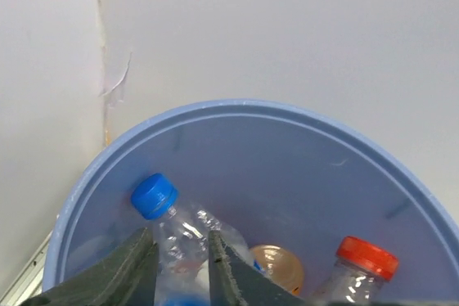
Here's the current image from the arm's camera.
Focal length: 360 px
With x set to the red cap at 358,252's center column, would img[:, x:] contain the blue cap at 154,195's center? -> no
Which way would a fan aimed from the red cap at 358,252 at the blue cap at 154,195 push the air, right or left as seen by the camera? -> left
